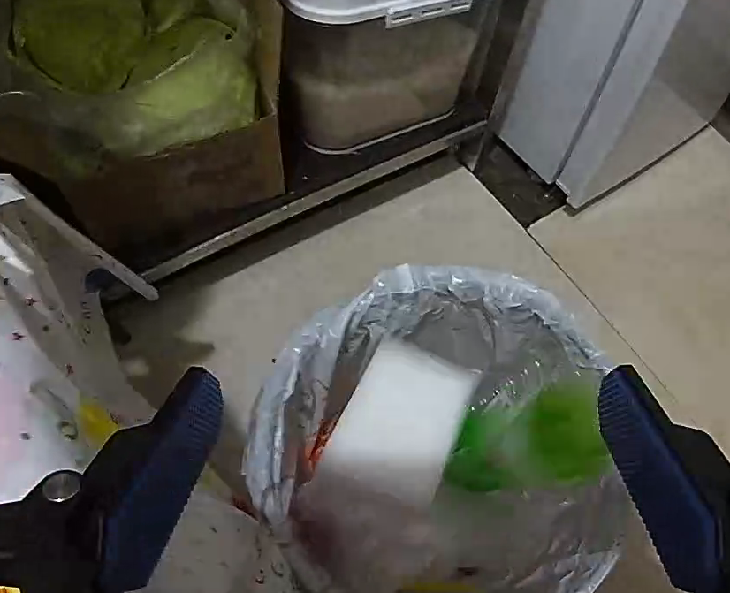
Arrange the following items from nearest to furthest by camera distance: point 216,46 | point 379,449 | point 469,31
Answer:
point 379,449 → point 216,46 → point 469,31

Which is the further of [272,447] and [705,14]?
[705,14]

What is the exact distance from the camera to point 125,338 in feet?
2.12

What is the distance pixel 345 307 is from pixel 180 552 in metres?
0.23

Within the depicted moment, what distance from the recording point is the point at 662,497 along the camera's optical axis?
0.08m

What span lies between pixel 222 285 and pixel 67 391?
0.53 metres

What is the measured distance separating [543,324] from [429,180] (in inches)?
18.06

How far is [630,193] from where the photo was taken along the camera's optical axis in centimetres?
83.2

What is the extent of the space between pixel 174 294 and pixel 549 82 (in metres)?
0.59

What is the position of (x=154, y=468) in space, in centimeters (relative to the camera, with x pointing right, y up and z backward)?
(-3.6, -3.0, -8.6)

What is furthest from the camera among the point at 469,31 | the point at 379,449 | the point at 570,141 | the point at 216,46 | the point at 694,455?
the point at 570,141

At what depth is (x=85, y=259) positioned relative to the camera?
1.167 feet

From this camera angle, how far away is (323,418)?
427 millimetres

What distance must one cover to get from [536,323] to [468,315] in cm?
5.3

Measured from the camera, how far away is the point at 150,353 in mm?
640

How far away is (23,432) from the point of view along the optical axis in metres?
0.14

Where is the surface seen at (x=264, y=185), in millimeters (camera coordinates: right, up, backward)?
(-114, 123, -599)

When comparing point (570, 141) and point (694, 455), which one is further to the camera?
point (570, 141)

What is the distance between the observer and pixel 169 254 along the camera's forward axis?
1.933 ft

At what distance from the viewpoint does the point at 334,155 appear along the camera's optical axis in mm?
665

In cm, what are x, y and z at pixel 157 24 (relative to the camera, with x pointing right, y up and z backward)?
(-24.1, 29.8, -52.9)

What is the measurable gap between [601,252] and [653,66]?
1.010 feet
